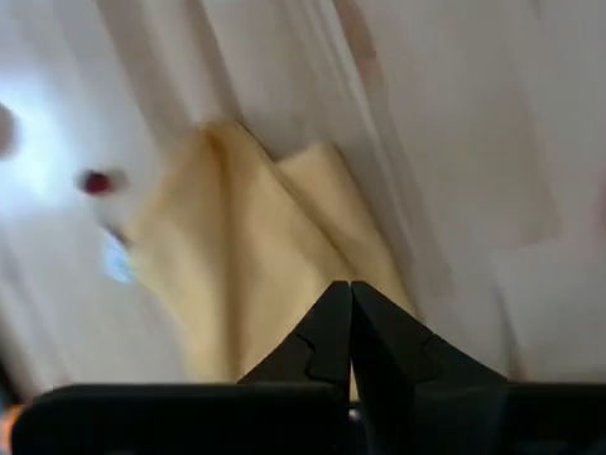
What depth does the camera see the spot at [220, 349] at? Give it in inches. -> Roughly 12in.
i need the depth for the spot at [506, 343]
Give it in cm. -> Roughly 27cm.
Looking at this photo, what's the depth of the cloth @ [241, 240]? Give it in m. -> Roughly 0.28m.
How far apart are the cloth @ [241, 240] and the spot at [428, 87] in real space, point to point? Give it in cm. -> Roughly 16cm.
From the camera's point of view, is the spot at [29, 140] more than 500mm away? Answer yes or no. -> No.
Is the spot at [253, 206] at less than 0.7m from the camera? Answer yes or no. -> Yes.
